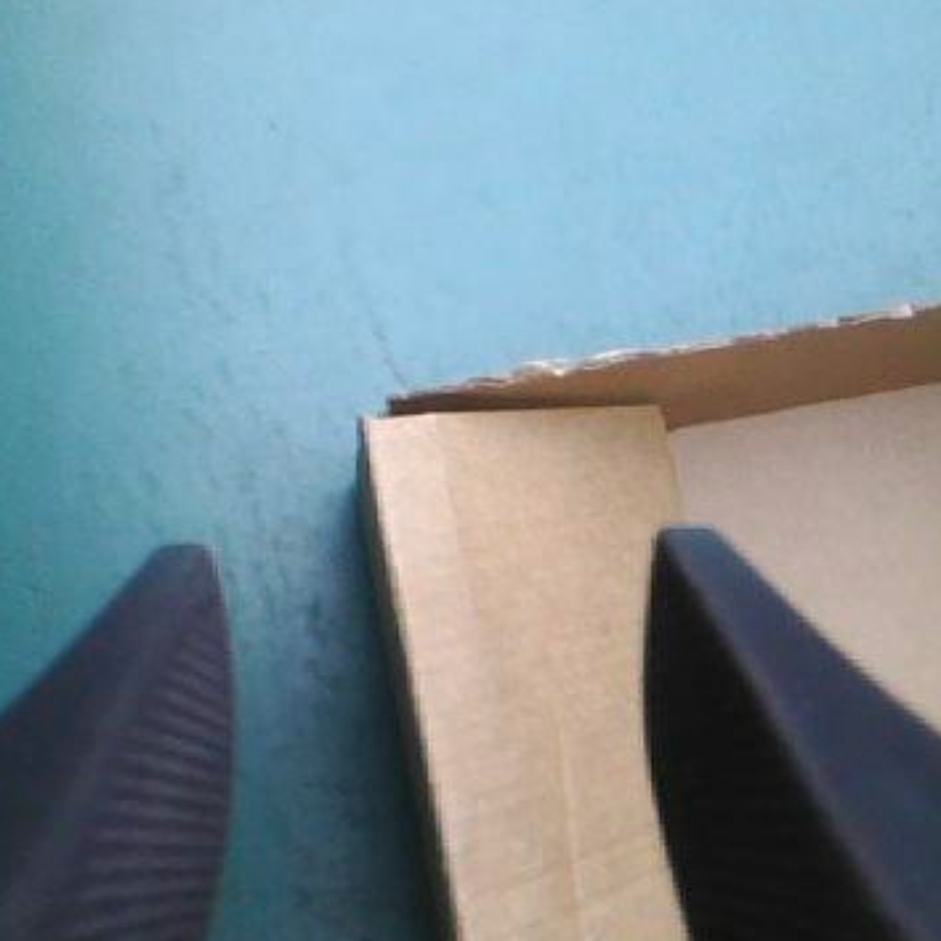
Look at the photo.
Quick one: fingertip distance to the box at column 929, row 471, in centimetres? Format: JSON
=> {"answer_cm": 31.2}
